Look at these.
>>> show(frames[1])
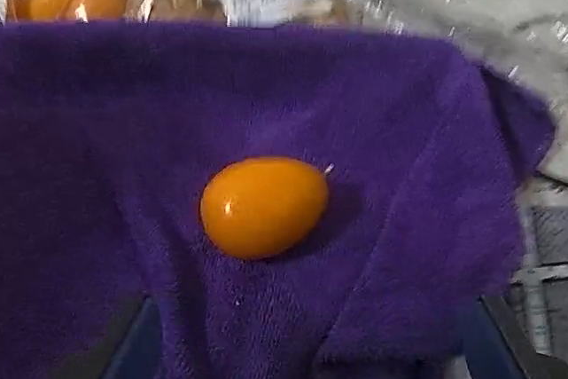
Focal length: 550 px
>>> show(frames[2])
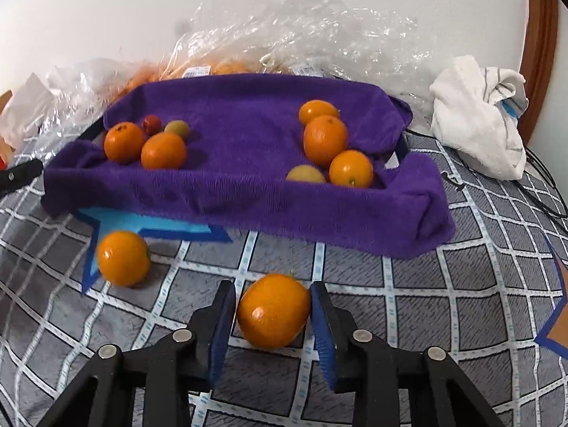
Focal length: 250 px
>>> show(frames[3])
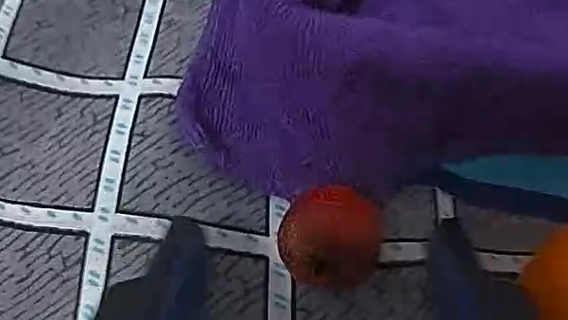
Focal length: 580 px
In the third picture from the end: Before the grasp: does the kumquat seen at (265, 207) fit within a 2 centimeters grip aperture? No.
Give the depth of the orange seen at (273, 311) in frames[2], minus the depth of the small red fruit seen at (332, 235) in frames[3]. -2.2 centimeters.
